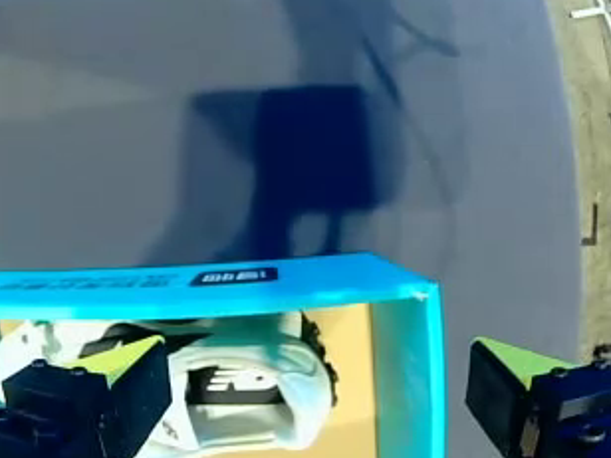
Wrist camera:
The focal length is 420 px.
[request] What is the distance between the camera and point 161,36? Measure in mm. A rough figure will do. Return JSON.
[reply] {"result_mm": 328}
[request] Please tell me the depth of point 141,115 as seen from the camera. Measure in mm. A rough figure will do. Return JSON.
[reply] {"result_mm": 331}
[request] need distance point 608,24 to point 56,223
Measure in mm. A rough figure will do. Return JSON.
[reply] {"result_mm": 1829}
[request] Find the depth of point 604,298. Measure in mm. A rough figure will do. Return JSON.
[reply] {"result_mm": 1233}
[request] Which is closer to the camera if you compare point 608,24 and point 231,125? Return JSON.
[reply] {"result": "point 231,125"}
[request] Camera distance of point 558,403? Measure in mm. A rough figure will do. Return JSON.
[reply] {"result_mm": 62}
